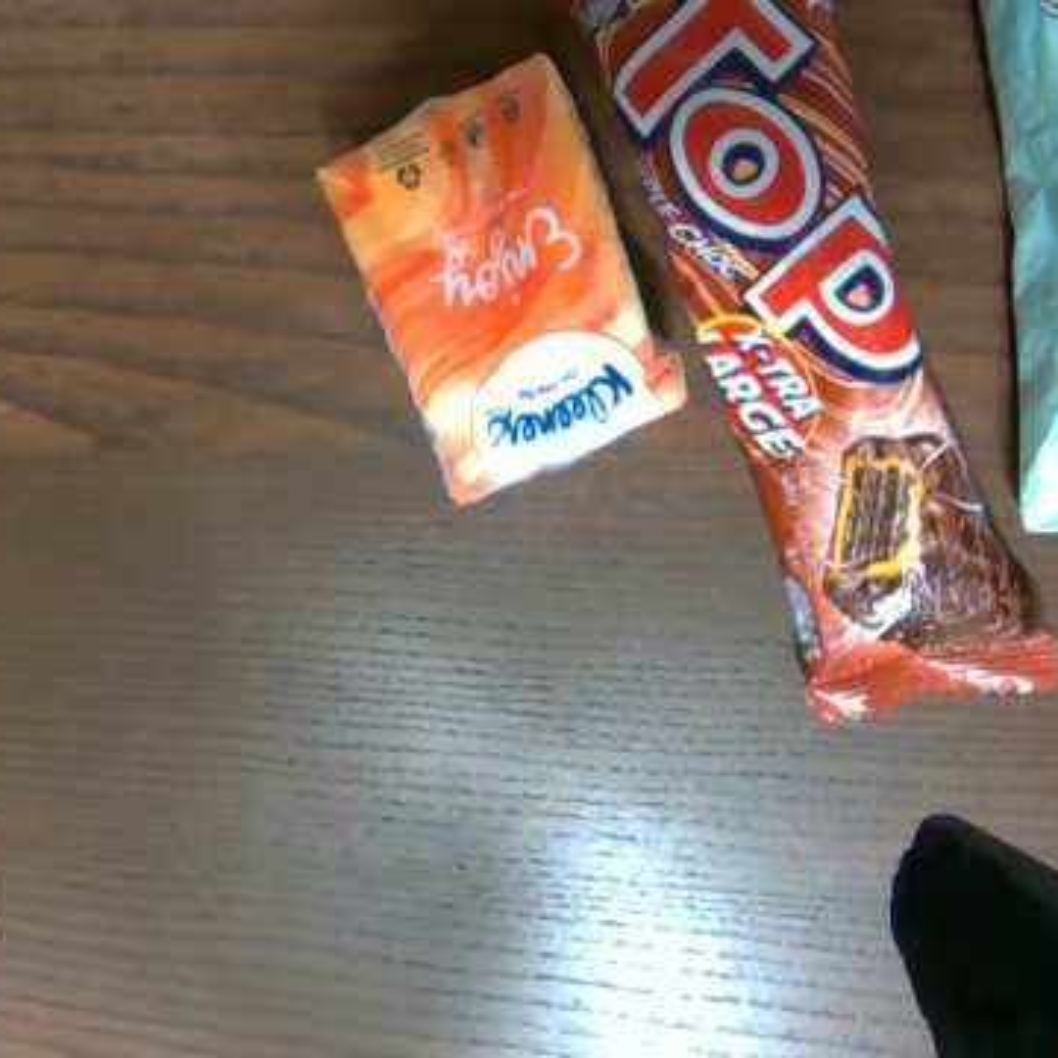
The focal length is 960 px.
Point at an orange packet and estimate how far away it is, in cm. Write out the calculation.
Pixel: (471, 207)
Edges: (429, 101), (578, 459)
Apparent span = √((578 − 429)² + (459 − 101)²) = 388 px
True span ≈ 7.5 cm
Distance from the camera = focal length × true span ÷ apparent span = 960 × 7.5 ÷ 388 = 18.6 cm
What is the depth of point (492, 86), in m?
0.179
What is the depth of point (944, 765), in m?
0.220
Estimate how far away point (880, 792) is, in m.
0.223
